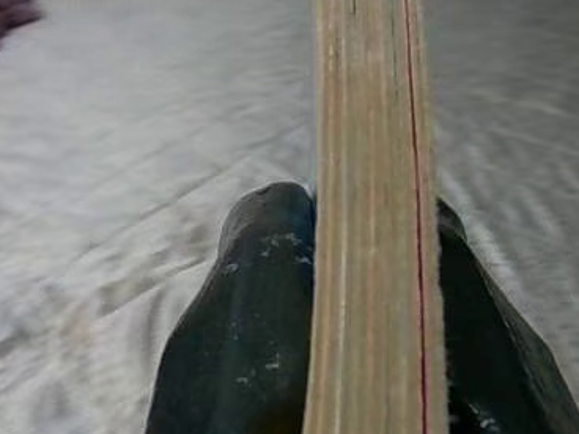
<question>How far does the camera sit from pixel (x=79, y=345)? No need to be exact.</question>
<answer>~56 centimeters</answer>
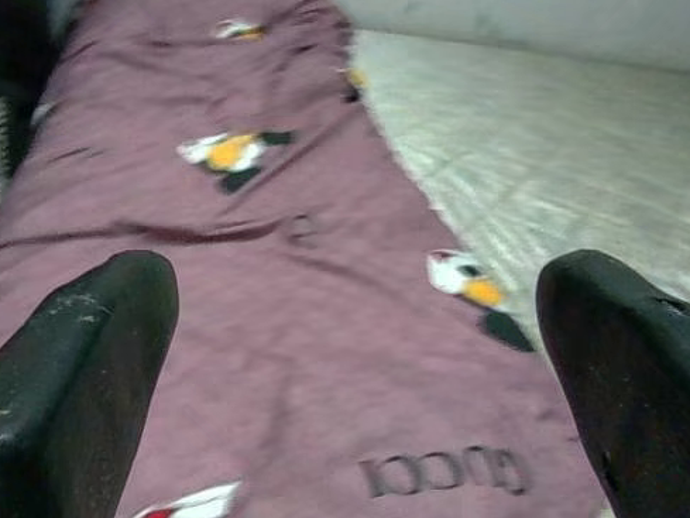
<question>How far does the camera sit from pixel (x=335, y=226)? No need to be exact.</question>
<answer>~54 centimeters</answer>
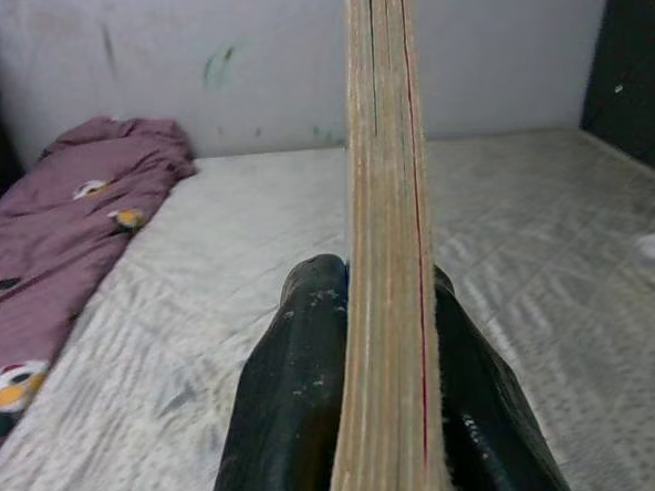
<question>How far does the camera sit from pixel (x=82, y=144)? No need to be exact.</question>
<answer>~133 centimeters</answer>
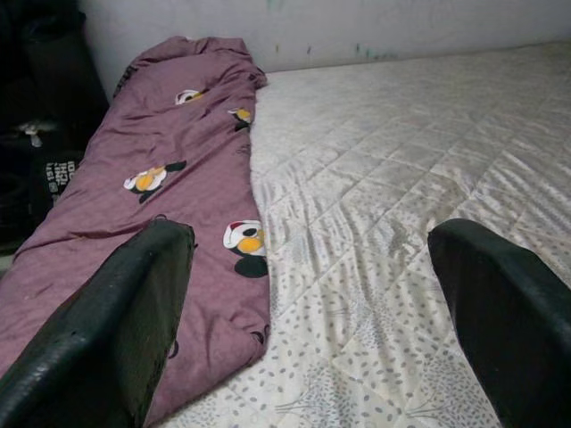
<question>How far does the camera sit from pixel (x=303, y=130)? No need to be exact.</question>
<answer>~95 centimeters</answer>
